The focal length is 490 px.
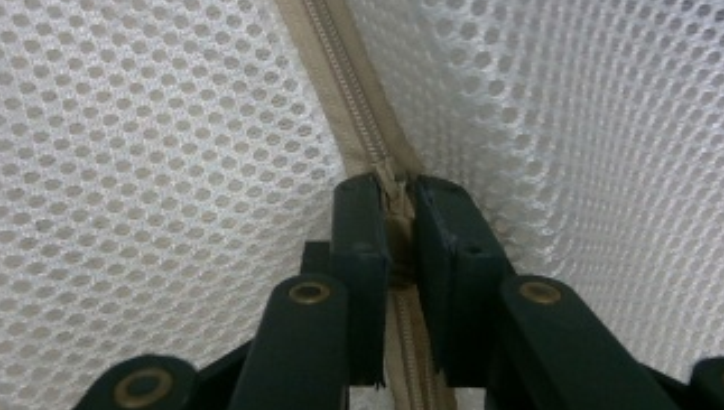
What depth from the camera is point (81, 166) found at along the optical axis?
90 millimetres

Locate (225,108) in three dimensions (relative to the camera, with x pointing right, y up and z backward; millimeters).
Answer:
(-27, 19, -94)

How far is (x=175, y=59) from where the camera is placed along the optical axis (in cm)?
9.1

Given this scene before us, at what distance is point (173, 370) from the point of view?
0.057 meters

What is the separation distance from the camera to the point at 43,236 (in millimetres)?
91

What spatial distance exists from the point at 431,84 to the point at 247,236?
1.89 inches

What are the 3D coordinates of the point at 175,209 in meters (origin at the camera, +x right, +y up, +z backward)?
(-0.037, -0.001, -0.096)

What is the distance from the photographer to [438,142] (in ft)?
0.321

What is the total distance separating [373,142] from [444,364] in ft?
0.152

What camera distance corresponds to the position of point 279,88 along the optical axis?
0.095 meters

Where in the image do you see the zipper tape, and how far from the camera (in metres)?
(328, 54), 0.097 metres

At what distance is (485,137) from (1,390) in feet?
0.340

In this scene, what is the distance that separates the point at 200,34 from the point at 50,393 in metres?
0.075

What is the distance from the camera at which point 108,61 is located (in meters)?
0.089

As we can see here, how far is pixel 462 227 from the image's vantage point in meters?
0.076
